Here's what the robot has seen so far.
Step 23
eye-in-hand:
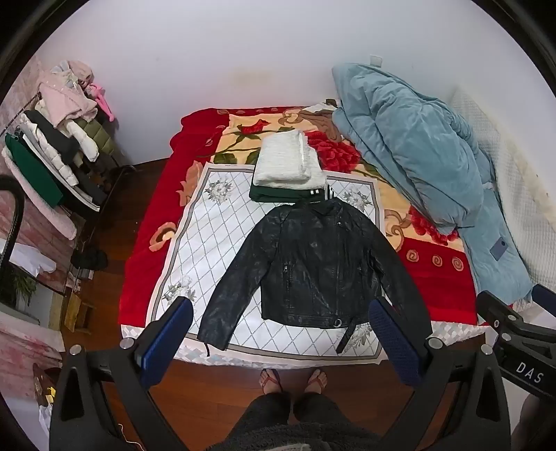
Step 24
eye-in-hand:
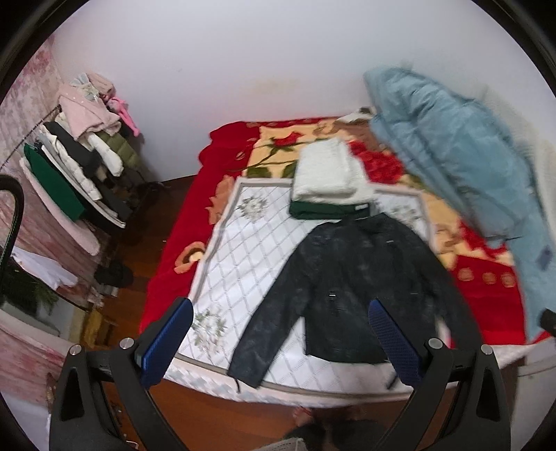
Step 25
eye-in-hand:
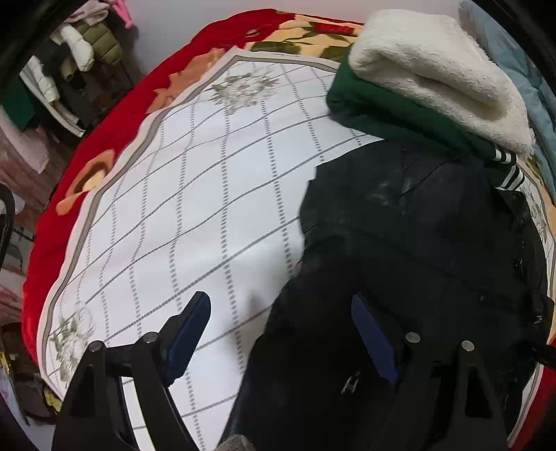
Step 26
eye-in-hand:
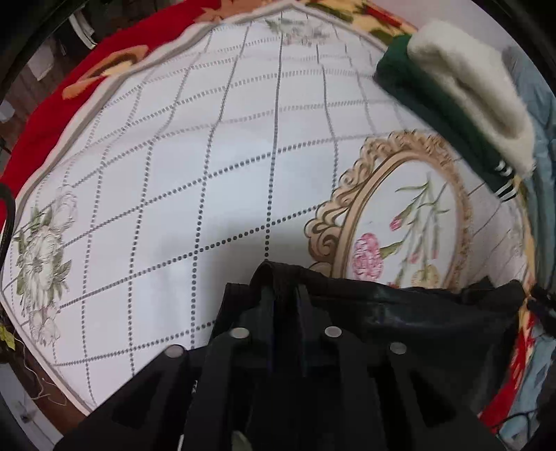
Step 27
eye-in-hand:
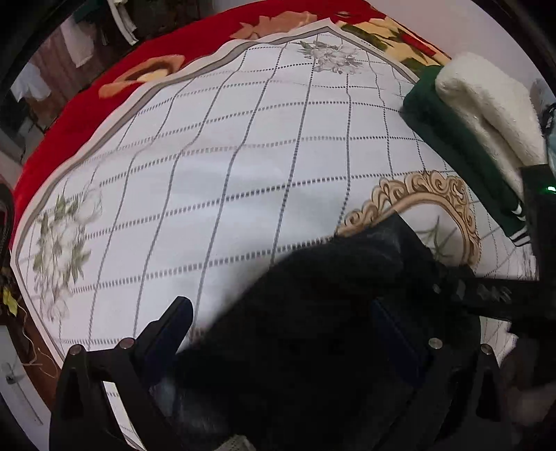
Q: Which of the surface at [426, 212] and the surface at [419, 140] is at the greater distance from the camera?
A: The surface at [419, 140]
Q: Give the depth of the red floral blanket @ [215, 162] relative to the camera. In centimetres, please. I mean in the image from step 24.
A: About 112 centimetres
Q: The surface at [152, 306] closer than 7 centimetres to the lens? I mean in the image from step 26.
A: Nope
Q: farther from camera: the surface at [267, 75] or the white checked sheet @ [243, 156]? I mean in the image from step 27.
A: The surface at [267, 75]
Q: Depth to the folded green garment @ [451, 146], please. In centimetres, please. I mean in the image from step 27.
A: About 22 centimetres
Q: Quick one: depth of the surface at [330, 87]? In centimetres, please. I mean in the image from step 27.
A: About 24 centimetres
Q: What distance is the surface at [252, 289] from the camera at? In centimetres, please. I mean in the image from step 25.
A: About 18 centimetres
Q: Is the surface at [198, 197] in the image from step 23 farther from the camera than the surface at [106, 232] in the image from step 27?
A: Yep
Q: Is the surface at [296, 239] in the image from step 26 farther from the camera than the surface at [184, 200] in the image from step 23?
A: Nope
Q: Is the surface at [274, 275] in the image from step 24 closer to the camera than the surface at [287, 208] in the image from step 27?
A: Nope
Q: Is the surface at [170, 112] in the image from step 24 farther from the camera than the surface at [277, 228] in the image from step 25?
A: Yep
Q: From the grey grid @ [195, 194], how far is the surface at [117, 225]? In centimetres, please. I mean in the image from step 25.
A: About 12 centimetres
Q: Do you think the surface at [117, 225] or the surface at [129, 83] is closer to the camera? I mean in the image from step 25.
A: The surface at [117, 225]
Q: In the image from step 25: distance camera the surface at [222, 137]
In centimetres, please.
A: About 25 centimetres
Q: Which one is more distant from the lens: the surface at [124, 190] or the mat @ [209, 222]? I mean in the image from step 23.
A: The surface at [124, 190]
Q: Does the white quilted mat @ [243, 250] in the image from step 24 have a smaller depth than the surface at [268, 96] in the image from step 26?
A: Nope
